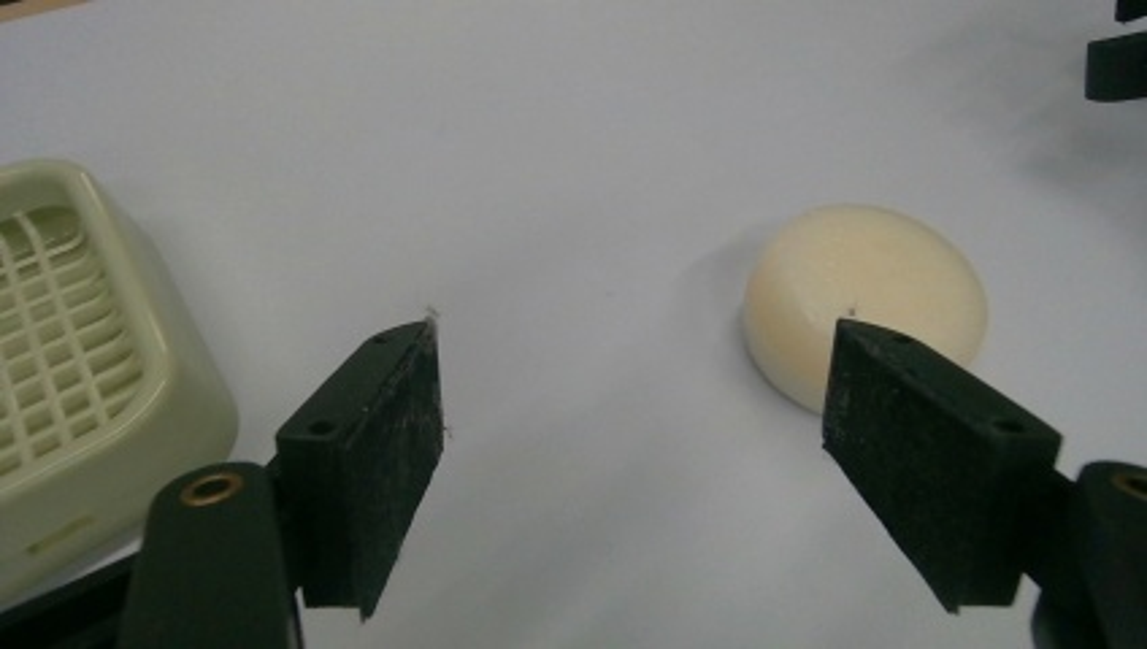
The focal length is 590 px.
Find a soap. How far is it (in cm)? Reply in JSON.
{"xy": [867, 298], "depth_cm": 16.2}
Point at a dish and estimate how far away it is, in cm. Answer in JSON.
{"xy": [82, 366], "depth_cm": 16.2}
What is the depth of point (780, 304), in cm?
16.6
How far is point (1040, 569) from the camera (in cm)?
6.5
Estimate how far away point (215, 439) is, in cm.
16.0
